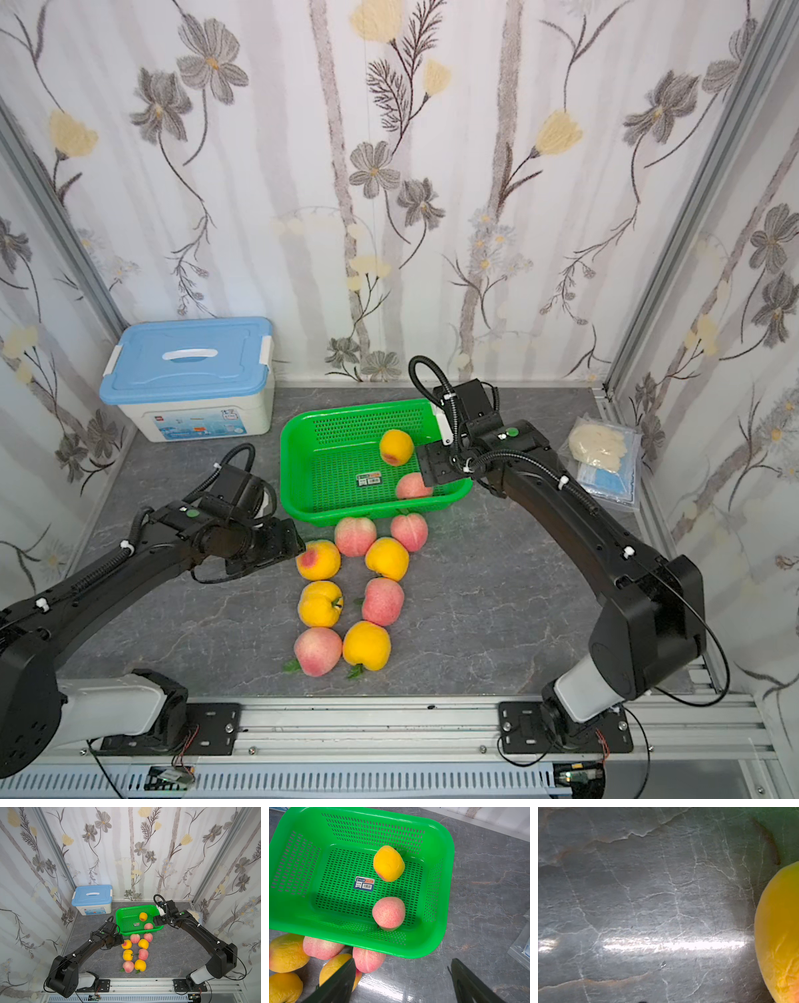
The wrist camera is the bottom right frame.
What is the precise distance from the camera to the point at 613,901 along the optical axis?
15.6 centimetres

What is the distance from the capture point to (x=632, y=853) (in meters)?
0.148

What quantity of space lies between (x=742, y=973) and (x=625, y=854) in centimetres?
10.2

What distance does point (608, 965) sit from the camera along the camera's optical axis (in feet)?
0.553

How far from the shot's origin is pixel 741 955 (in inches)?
6.92

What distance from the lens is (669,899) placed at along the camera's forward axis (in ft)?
0.519

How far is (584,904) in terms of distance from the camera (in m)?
0.156

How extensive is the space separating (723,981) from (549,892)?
108mm

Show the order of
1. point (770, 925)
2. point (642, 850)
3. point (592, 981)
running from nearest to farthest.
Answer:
1. point (770, 925)
2. point (642, 850)
3. point (592, 981)

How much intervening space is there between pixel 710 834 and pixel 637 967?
0.082 m

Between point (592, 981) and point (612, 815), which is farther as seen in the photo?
point (592, 981)

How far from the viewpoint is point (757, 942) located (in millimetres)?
133

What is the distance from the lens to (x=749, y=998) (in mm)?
188

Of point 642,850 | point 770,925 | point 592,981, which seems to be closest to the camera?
point 770,925

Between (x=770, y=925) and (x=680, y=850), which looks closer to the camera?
(x=770, y=925)

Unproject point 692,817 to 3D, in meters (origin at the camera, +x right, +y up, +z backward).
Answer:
(0.013, 0.044, -0.143)

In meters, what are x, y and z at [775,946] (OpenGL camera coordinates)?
(0.048, -0.018, -0.117)

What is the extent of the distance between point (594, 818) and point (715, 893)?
0.235 feet

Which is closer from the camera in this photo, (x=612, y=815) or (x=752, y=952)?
(x=612, y=815)

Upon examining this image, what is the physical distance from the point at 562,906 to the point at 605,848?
0.110 feet

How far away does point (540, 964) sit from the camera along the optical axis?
0.165 m

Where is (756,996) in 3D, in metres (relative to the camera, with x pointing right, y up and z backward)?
(0.061, -0.060, -0.188)
